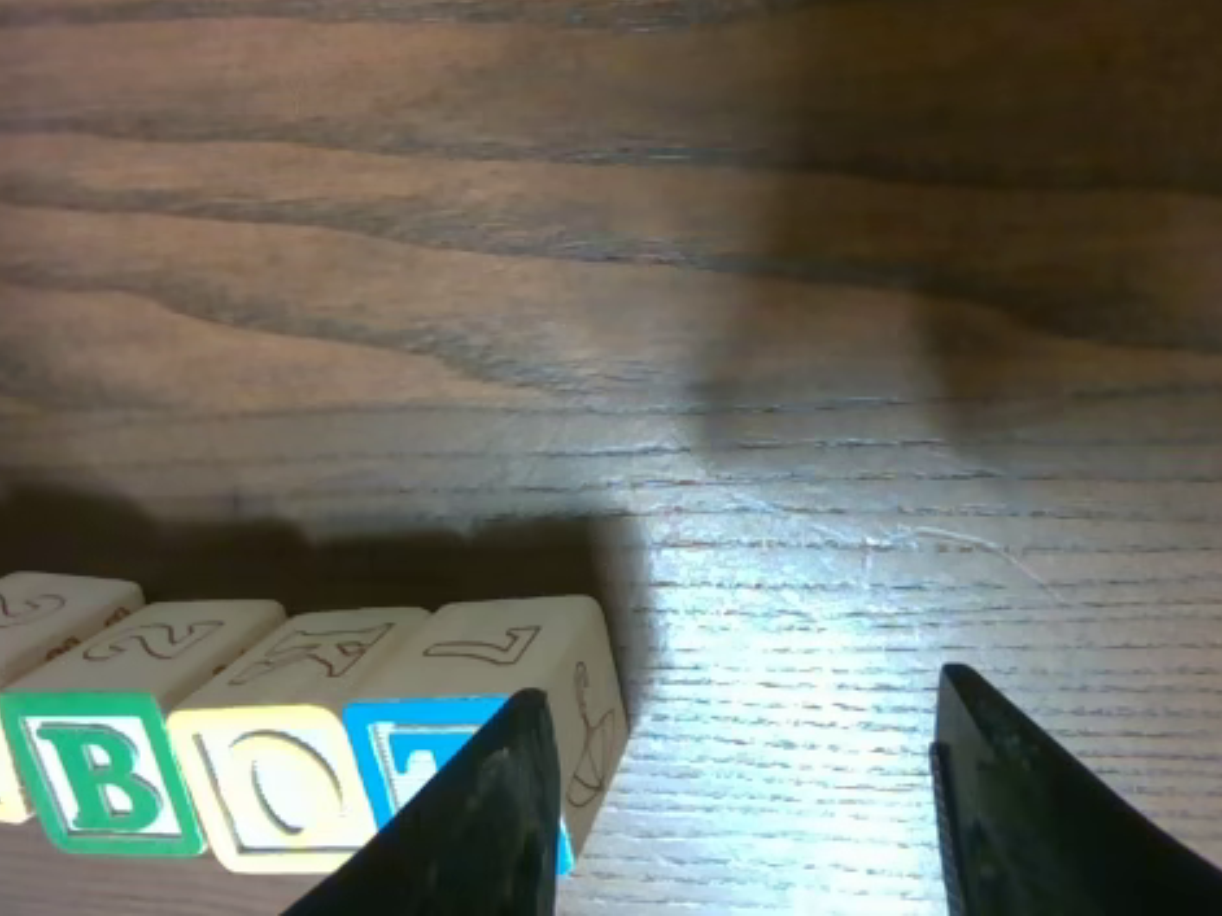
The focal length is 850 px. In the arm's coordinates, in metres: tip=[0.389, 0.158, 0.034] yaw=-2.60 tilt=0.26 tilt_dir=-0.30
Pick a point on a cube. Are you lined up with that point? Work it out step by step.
Cube: at (491, 647)
Spot straight below the gripper: (770, 602)
Error right in the picture ≈ -0.040 m
Error up in the picture ≈ -0.003 m
Picture right, in the arm's axes = (cos(yaw), sin(yaw)) = (cos(-2.60), sin(-2.60)) = (-0.857, -0.516)
Picture up, in the arm's axes = (-sin(yaw), cos(yaw)) = (0.516, -0.857)
Move = error right × picture right + error up × picture up = -0.040 × (-0.857, -0.516) + (-0.003) × (0.516, -0.857) = (0.033, 0.023) m
Goal = tip + move = (0.389, 0.158) + (0.033, 0.023) = (0.422, 0.181) m
Length of the move = √(0.033² + 0.023²) = 0.040 m
Lined up (within 0.02 m)? 0.040 ≥ 0.02, so no
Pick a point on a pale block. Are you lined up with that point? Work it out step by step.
Pale block: at (268, 764)
Spot straight below the gripper: (770, 602)
Error right in the picture ≈ -0.071 m
Error up in the picture ≈ -0.018 m
Picture right, in the arm's axes = (cos(yaw), sin(yaw)) = (cos(-2.60), sin(-2.60)) = (-0.857, -0.516)
Picture up, in the arm's axes = (-sin(yaw), cos(yaw)) = (0.516, -0.857)
Move = error right × picture right + error up × picture up = -0.071 × (-0.857, -0.516) + (-0.018) × (0.516, -0.857) = (0.052, 0.052) m
Goal = tip + move = (0.389, 0.158) + (0.052, 0.052) = (0.441, 0.210) m
Length of the move = √(0.052² + 0.052²) = 0.074 m
Lined up (within 0.02 m)? 0.074 ≥ 0.02, so no
